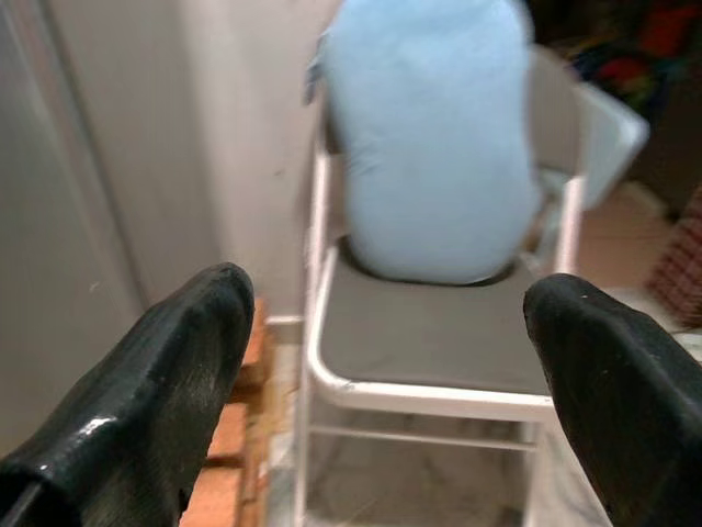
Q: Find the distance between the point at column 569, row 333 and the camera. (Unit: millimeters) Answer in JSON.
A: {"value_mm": 83}
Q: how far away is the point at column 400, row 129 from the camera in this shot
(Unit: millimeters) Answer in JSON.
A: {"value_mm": 629}
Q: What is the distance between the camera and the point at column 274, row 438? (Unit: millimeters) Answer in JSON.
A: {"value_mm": 916}
